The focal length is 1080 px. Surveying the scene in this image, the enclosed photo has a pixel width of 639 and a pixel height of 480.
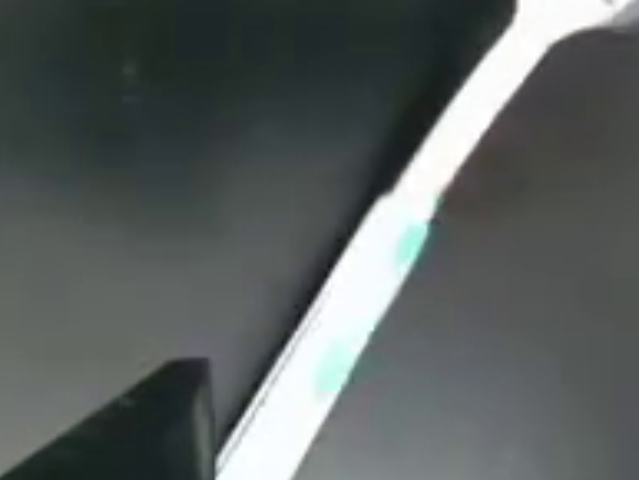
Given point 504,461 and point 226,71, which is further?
point 504,461

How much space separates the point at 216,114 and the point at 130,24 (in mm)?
14

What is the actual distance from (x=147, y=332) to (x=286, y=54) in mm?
40

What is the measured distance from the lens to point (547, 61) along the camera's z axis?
0.410 ft

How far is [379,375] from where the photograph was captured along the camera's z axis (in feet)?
0.464

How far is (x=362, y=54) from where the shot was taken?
123 mm

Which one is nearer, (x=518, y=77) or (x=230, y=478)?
(x=518, y=77)

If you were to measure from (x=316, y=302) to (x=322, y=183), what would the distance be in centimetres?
1.6

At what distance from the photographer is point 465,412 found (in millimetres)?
144

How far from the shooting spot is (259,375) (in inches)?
5.53

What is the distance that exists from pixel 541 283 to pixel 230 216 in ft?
0.132

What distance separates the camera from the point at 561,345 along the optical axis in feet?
0.462

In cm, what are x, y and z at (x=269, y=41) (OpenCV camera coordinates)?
(-0.6, -2.2, 12.2)

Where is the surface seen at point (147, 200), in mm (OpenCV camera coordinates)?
(-20, -5, 130)

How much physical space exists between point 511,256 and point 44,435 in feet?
0.213

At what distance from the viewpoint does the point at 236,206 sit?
0.130m

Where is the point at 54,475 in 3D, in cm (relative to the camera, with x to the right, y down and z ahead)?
(-1.9, 1.7, 7.7)

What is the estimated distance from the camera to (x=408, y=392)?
0.469 ft

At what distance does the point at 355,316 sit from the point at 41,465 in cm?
6.1

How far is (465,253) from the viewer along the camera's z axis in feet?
0.442
